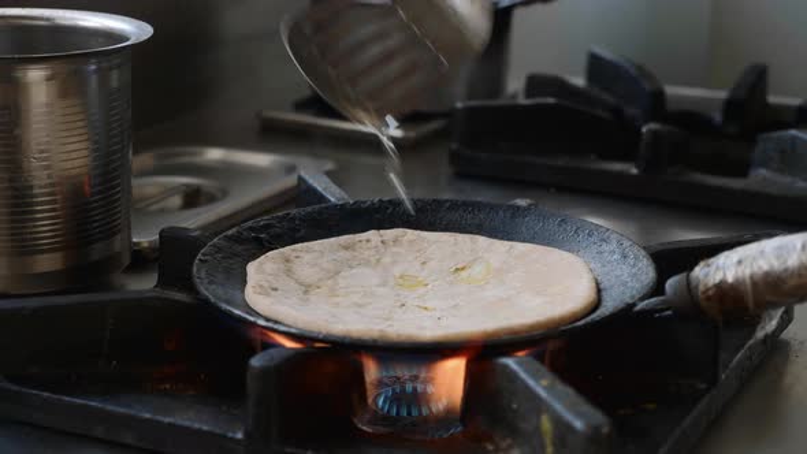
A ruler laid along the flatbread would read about 20.0 centimetres.
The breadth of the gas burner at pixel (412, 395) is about 5.5 centimetres.
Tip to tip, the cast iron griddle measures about 27.6 centimetres.
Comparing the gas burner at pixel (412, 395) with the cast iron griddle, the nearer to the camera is the gas burner.
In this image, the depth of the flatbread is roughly 99.2 centimetres.
